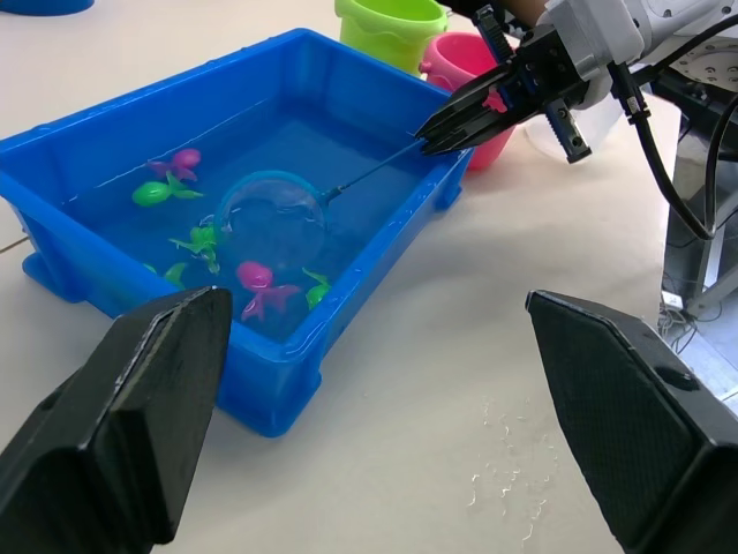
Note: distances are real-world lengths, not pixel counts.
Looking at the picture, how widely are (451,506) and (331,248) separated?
159 mm

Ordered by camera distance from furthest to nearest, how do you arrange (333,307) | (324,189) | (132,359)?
(324,189)
(333,307)
(132,359)

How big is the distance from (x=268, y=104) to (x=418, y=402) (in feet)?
0.888

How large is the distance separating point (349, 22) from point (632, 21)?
250 mm

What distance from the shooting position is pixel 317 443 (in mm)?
212

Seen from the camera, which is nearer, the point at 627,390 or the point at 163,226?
the point at 627,390

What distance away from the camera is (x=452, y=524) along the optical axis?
202 millimetres

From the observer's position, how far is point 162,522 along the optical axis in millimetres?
67

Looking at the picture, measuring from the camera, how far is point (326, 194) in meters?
0.309

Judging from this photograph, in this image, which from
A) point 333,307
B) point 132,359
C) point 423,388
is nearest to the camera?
point 132,359

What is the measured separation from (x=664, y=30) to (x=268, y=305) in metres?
0.265

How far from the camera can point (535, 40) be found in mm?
249

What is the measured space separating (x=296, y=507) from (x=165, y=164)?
21.9cm

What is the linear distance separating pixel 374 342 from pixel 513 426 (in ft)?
0.290

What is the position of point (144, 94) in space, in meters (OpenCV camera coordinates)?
(-0.125, -0.107, 0.257)

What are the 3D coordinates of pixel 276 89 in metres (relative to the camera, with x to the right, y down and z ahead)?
(-0.072, -0.159, 0.374)

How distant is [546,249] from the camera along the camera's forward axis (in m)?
0.354

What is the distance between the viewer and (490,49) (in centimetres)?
29.5

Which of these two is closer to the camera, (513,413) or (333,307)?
(333,307)

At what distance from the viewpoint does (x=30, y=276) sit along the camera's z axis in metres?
0.235

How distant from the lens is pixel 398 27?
1.263ft

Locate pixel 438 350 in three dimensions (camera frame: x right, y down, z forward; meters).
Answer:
(0.045, 0.041, 0.268)

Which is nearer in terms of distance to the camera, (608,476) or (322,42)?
(608,476)
